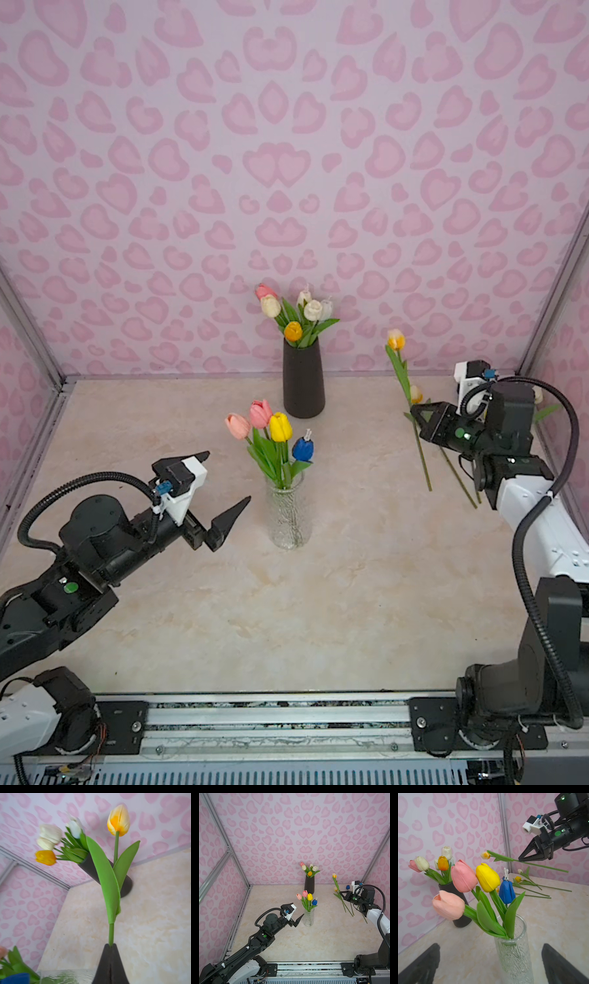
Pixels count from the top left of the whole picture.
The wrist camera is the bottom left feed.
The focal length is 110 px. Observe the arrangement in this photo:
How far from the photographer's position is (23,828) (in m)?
0.551

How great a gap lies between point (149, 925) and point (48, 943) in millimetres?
687

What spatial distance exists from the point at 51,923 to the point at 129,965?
73.4cm

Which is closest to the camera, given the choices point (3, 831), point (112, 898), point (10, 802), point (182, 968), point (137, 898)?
point (112, 898)

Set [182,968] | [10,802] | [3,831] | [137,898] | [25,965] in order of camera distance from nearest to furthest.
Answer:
[182,968]
[25,965]
[137,898]
[10,802]
[3,831]

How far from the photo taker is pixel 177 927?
0.801 ft

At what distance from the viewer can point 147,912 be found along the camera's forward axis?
0.319 m

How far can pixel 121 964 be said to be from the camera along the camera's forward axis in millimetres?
69

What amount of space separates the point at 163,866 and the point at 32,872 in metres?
0.861

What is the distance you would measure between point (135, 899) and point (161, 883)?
0.101 m

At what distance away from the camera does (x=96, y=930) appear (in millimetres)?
461

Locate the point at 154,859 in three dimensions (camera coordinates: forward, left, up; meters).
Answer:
(0.393, -0.231, 0.105)

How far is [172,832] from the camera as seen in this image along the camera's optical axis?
320mm

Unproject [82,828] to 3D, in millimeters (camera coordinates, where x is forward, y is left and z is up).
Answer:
(274, 31, 139)

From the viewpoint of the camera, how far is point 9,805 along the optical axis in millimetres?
467

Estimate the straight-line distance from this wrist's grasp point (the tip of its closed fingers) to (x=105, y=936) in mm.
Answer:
340

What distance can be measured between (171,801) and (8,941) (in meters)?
1.007

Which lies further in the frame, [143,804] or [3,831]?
[3,831]

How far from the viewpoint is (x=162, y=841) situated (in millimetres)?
356

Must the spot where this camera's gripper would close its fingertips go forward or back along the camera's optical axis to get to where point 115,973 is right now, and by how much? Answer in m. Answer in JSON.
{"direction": "back", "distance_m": 0.031}

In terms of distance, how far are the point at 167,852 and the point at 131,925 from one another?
288 mm

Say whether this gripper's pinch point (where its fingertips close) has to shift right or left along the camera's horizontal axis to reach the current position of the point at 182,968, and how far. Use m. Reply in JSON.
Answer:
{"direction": "right", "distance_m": 0.175}

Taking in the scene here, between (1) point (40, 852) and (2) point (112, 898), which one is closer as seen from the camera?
(2) point (112, 898)

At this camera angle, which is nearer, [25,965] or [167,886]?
[25,965]

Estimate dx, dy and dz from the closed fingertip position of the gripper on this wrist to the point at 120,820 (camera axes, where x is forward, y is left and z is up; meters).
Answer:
(0.047, -0.023, 0.136)

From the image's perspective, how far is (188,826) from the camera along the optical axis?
0.290 meters

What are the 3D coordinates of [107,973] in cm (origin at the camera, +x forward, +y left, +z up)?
(6.3, -0.7, -4.7)
